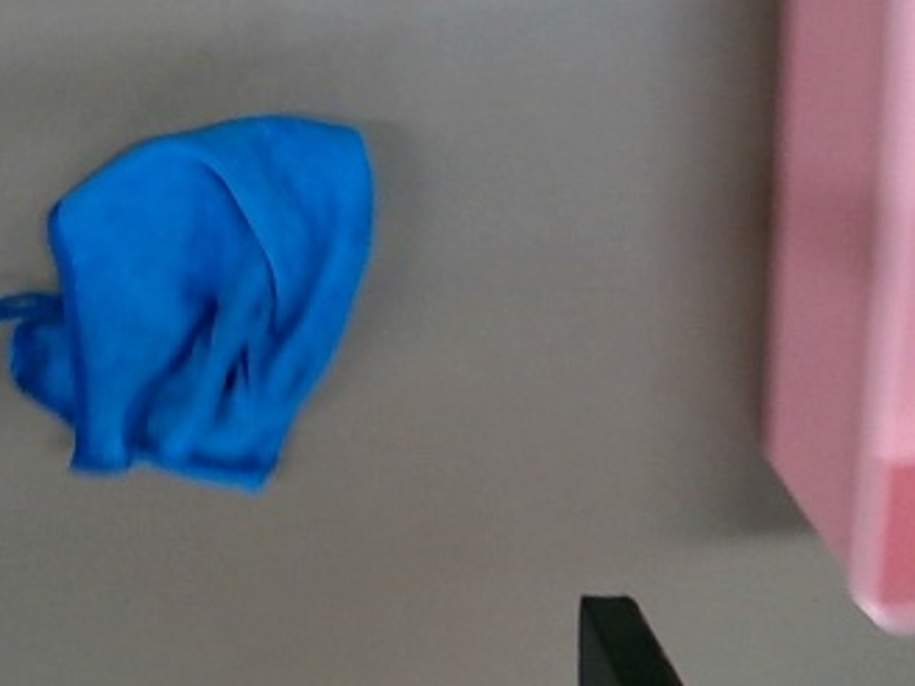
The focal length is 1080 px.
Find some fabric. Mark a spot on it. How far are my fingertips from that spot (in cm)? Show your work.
Where the fingertips would meet: pixel (262, 620), depth: about 16.4 cm
Fabric: pixel (210, 252), depth: about 41.0 cm
Ahead = object depth - fingertip depth = 41.0 - 16.4 = 24.6 cm
Right of the fingertips: about -3.6 cm
Down from the fingertips: about -5.0 cm
Straight-line distance = sqrt(ahead^2 + right^2 + down^2) = sqrt(24.6^2 + (-3.6)^2 + (-5.0)^2) = 25.4 cm
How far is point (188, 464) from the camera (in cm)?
43.5
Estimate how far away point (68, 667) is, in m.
0.49
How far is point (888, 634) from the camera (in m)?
0.50
